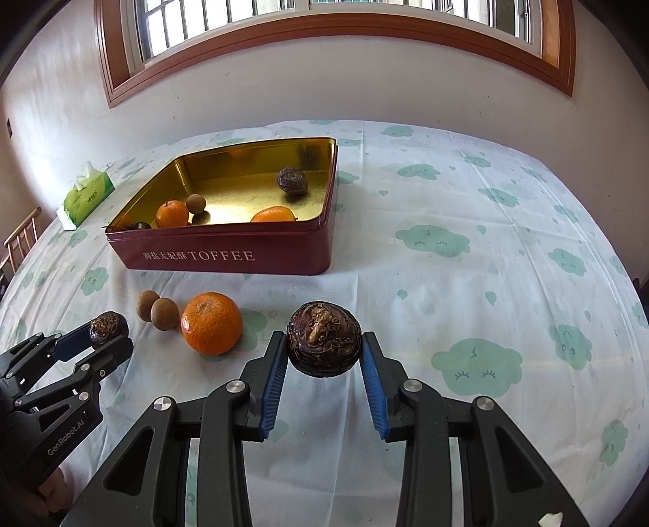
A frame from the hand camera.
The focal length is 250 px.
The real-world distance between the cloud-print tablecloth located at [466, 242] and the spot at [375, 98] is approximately 0.507m.
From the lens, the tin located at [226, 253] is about 0.185m away.
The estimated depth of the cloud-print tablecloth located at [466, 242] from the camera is 0.210m.
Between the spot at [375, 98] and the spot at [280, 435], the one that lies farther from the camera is the spot at [375, 98].
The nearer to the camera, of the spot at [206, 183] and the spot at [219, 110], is the spot at [206, 183].
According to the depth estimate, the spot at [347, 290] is 0.184m from the camera.
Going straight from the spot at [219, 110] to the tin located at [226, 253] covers 0.654m.
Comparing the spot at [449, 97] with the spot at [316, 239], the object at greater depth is the spot at [449, 97].
